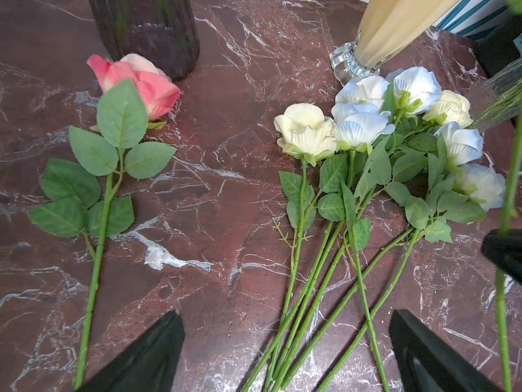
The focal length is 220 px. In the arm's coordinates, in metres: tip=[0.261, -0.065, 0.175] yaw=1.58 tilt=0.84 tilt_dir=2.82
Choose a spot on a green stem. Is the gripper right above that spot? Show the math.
Green stem: pixel (350, 349)
Where the gripper would land: (236, 290)
Offset right in the image ≈ 0.135 m
Offset up in the image ≈ -0.063 m
Image right, in the arm's axes = (cos(yaw), sin(yaw)) = (cos(1.58), sin(1.58)) = (-0.009, 1.000)
Image up, in the arm's axes = (-sin(yaw), cos(yaw)) = (-1.000, -0.009)
Move = offset right × image right + offset up × image up = 0.135 × (-0.009, 1.000) + (-0.063) × (-1.000, -0.009) = (0.062, 0.136) m
Target = tip + move = (0.261, -0.065) + (0.062, 0.136) = (0.323, 0.071) m
Distance to move = √(0.062² + 0.136²) = 0.149 m
Lined up (within 0.02 m)? 0.149 ≥ 0.02, so no
